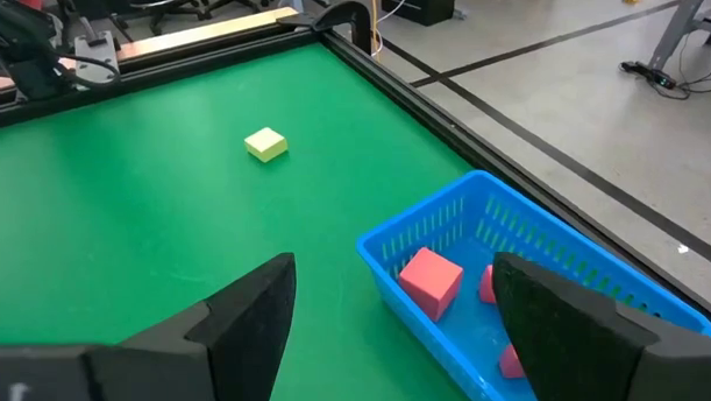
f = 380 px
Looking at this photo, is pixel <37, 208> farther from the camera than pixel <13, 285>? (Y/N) Y
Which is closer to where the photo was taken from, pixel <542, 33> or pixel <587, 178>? pixel <587, 178>
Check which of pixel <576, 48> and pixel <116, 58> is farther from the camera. pixel <576, 48>
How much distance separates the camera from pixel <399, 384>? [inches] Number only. 8.8
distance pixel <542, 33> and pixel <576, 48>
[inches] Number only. 10.6
